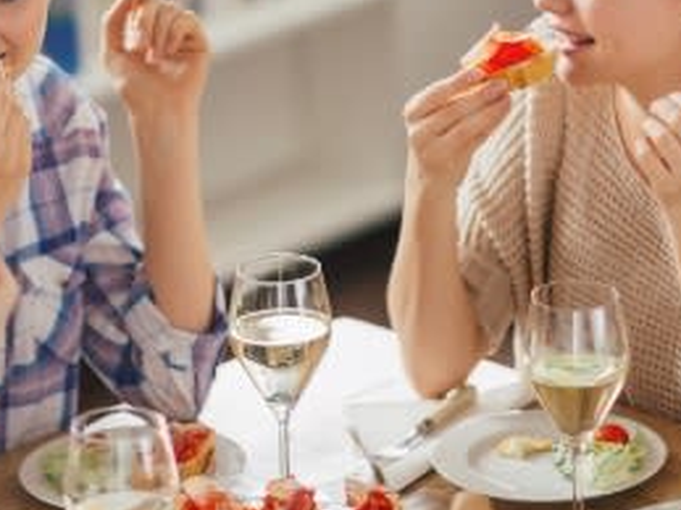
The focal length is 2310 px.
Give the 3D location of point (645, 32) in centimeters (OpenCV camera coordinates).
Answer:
(30, -22, 230)

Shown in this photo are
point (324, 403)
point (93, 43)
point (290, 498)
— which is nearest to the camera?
point (290, 498)

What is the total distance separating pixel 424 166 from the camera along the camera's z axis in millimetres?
2275

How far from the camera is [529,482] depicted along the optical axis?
206cm

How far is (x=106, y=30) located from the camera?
2.30m

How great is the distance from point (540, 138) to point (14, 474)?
70cm

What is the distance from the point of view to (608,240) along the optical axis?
7.95 feet

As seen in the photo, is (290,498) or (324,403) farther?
(324,403)

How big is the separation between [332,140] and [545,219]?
2.49 m

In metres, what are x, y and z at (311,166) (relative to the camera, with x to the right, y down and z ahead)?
(-0.06, -0.19, 4.98)

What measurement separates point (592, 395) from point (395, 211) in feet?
9.93

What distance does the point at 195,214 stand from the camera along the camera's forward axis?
7.64 ft

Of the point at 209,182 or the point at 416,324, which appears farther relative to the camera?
the point at 209,182

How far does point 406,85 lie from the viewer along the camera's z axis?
4793 millimetres

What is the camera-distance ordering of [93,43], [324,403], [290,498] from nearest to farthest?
1. [290,498]
2. [324,403]
3. [93,43]

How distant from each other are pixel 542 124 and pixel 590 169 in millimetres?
73

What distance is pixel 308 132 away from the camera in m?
4.99

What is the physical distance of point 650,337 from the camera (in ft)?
7.77

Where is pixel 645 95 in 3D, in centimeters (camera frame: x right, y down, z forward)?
(31, -16, 238)

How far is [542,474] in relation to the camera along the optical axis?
208cm

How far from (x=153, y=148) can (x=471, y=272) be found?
0.37 metres

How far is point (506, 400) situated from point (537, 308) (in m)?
0.34

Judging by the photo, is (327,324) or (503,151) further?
(503,151)
